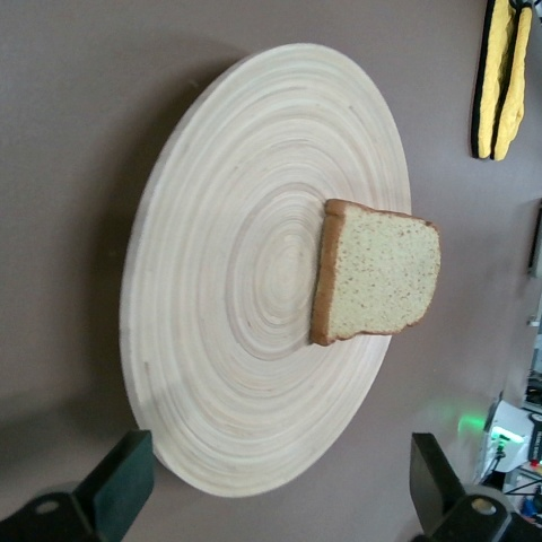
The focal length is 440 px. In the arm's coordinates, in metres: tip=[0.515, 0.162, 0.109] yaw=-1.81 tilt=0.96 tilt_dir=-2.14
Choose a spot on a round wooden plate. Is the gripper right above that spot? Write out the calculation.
Round wooden plate: pixel (243, 401)
Going straight down, the gripper lands at: (152, 372)
Error right in the image ≈ 0.071 m
Error up in the image ≈ -0.067 m
Image right, in the arm's axes = (cos(yaw), sin(yaw)) = (cos(-1.81), sin(-1.81)) = (-0.237, -0.972)
Image up, in the arm's axes = (-sin(yaw), cos(yaw)) = (0.972, -0.237)
Move = error right × image right + error up × image up = 0.071 × (-0.237, -0.972) + (-0.067) × (0.972, -0.237) = (-0.082, -0.053) m
Goal = tip + move = (0.515, 0.162) + (-0.082, -0.053) = (0.433, 0.109) m
Distance to move = √((-0.082)² + (-0.053)²) = 0.098 m
Lined up (within 0.02 m)? 0.098 ≥ 0.02, so no
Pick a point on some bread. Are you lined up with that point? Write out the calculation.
Bread: pixel (381, 254)
Going straight down, the gripper lands at: (152, 372)
Error right in the image ≈ 0.220 m
Error up in the image ≈ 0.000 m
Image right, in the arm's axes = (cos(yaw), sin(yaw)) = (cos(-1.81), sin(-1.81)) = (-0.237, -0.972)
Image up, in the arm's axes = (-sin(yaw), cos(yaw)) = (0.972, -0.237)
Move = error right × image right + error up × image up = 0.220 × (-0.237, -0.972) + 0.000 × (0.972, -0.237) = (-0.052, -0.214) m
Goal = tip + move = (0.515, 0.162) + (-0.052, -0.214) = (0.463, -0.052) m
Distance to move = √((-0.052)² + (-0.214)²) = 0.220 m
Lined up (within 0.02 m)? 0.220 ≥ 0.02, so no
